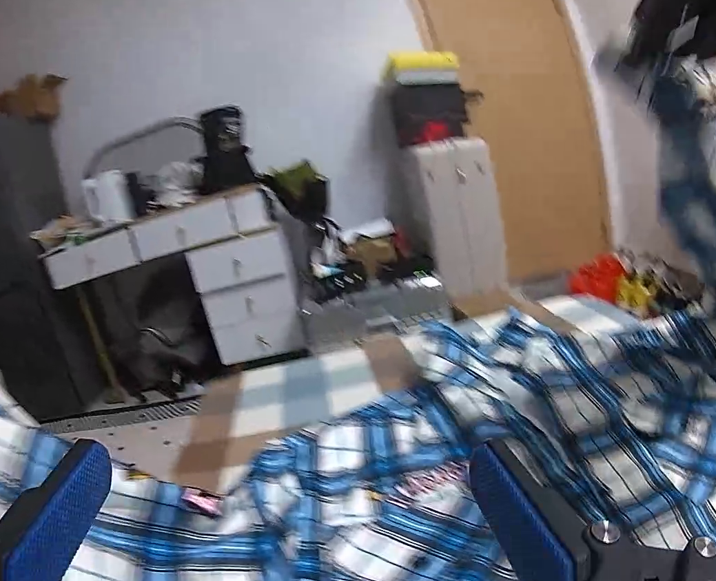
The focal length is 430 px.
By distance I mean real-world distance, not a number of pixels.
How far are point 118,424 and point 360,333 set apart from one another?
952 millimetres

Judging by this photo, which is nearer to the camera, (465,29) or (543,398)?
(543,398)

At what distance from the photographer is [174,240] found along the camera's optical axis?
1.354m

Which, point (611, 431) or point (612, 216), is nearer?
point (611, 431)

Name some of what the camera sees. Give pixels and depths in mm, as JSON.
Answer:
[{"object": "checkered table", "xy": [282, 398], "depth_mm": 516}, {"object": "plaid shirt", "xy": [359, 542], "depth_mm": 271}]

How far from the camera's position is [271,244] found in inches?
55.07

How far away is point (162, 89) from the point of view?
160.6cm

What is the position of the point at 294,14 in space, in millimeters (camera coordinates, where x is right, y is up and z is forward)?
(-224, 1224, 1595)

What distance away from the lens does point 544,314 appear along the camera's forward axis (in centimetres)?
60.3

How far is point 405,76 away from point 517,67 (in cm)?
79.2

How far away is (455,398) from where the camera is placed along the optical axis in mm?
402

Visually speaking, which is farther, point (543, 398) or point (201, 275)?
point (201, 275)

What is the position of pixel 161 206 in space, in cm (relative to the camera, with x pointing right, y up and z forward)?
(-68.5, 30.9, 139.4)

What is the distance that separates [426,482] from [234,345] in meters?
1.252

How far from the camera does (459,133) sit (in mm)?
1467

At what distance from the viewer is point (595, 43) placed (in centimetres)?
168.6

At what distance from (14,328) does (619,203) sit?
2944 mm

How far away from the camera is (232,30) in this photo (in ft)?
5.189
